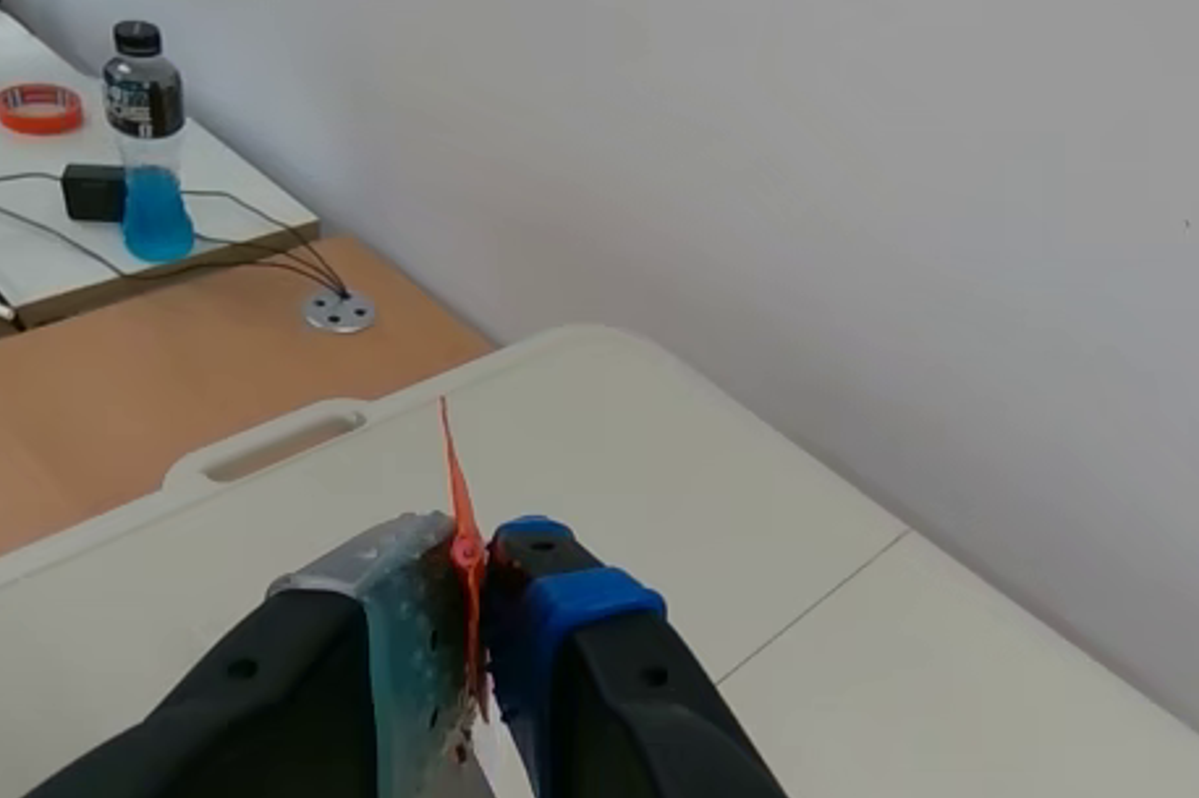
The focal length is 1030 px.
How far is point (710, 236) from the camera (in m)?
0.81
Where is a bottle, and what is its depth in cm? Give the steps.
Location: (140, 79)
Endpoints: (138, 21), (156, 261)
Size in pixels = √((156 - 138)² + (261 - 21)²) = 241 px
True size ≈ 22.7 cm
Distance = focal length × true size / size in pixels = 1030 × 22.7 / 241 = 97.0 cm
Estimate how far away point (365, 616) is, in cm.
10.4
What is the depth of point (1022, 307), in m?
0.66
